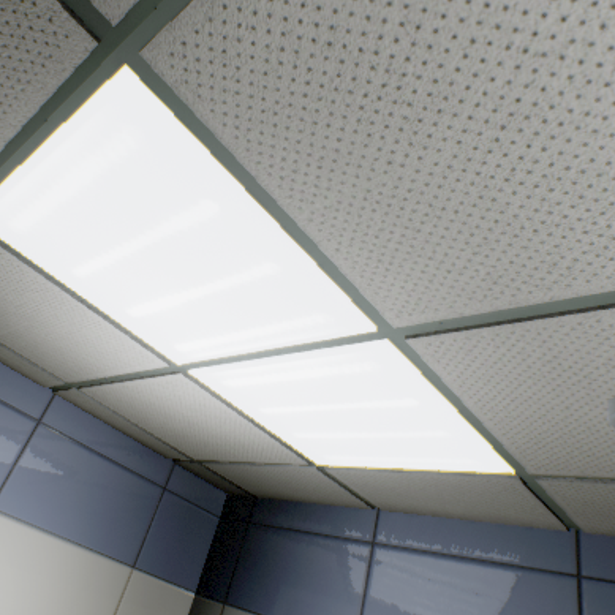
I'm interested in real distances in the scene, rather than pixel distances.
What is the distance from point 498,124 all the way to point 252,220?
572mm

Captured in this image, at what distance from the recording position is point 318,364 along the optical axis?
1.74 metres

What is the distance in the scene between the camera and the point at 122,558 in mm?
3066

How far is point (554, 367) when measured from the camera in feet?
4.67

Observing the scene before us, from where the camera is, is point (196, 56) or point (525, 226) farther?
point (525, 226)

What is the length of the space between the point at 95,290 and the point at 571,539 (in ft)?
7.50

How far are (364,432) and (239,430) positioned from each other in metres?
0.71

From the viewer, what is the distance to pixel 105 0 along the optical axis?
2.74 feet

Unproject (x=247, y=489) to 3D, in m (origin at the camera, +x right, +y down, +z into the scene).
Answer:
(-0.44, 1.25, 3.50)

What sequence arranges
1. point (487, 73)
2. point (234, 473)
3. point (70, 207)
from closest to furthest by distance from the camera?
point (487, 73)
point (70, 207)
point (234, 473)

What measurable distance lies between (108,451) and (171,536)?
763mm

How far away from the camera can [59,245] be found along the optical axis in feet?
5.00

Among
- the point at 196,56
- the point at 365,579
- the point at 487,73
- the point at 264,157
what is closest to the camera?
the point at 487,73

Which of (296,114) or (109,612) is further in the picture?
(109,612)

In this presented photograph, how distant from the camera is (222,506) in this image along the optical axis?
12.3 ft

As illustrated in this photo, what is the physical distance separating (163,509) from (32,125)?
2.87 metres

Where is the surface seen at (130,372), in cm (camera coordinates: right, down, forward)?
(-83, 30, 227)

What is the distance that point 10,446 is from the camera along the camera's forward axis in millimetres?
2658

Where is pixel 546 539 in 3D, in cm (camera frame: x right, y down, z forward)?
(106, 105, 246)

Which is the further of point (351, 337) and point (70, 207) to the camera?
point (351, 337)

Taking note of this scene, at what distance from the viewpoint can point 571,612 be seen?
2258 mm

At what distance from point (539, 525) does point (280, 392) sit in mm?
1404

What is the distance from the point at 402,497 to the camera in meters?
2.69
